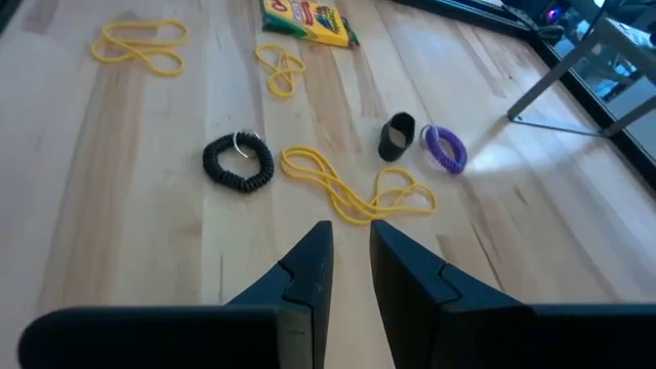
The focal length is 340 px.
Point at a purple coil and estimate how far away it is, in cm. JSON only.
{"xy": [438, 133], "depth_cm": 33.1}
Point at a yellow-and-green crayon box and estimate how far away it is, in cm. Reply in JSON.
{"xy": [303, 19], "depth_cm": 37.8}
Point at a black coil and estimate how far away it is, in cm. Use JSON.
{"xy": [221, 175], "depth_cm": 22.7}
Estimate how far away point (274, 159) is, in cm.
25.9
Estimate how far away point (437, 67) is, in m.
0.447
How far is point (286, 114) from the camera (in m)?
0.294
